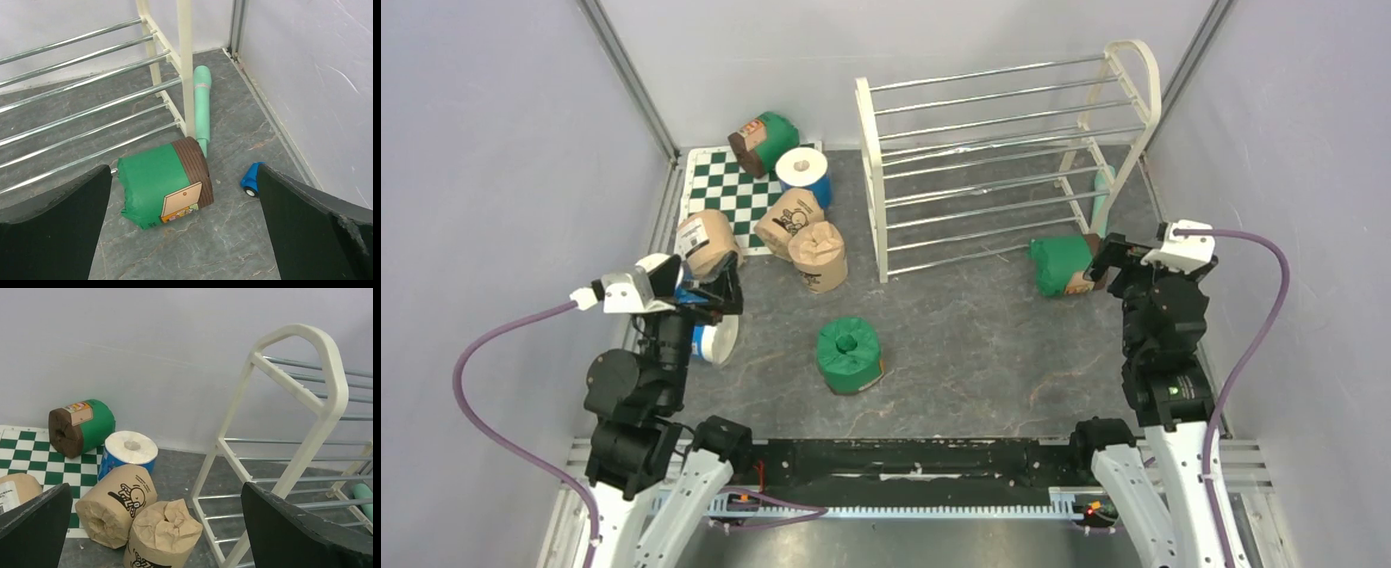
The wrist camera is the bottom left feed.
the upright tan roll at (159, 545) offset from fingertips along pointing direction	90 mm
